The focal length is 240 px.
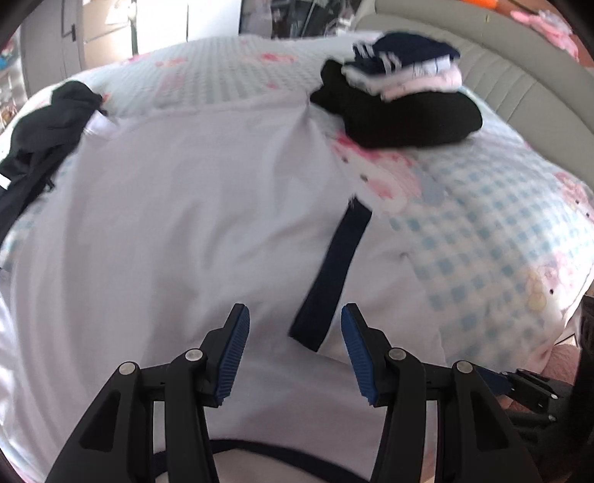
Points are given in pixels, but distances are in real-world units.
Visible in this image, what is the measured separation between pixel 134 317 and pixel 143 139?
0.243 m

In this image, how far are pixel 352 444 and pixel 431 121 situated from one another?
1.364 feet

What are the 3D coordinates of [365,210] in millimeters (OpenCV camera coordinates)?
(57, -26, 190)

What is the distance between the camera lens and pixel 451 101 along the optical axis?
0.288 metres

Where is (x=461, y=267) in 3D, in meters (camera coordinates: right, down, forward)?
(0.163, 0.024, 0.193)

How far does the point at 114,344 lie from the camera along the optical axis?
10.4 cm

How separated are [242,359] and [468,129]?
48.3 cm

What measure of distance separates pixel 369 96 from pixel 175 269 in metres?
0.348

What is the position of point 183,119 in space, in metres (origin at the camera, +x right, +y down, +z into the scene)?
(-0.161, -0.176, 0.279)

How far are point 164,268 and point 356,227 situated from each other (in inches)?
5.55

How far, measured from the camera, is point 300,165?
22.9 cm

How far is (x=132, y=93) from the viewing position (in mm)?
383

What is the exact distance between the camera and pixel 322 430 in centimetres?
10.4

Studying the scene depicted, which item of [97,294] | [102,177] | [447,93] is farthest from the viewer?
[447,93]

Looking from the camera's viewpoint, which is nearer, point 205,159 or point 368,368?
point 368,368

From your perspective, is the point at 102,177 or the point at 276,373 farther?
the point at 102,177

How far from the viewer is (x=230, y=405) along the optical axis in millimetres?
104

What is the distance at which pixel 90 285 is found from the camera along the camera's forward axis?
11.9 cm

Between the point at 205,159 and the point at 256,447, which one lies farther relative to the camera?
the point at 205,159

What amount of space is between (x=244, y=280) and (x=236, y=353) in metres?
0.060

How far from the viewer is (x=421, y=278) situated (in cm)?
18.1

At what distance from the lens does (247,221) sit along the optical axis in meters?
0.176

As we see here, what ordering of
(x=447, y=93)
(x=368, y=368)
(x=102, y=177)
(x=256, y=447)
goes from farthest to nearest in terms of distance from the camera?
1. (x=447, y=93)
2. (x=102, y=177)
3. (x=256, y=447)
4. (x=368, y=368)
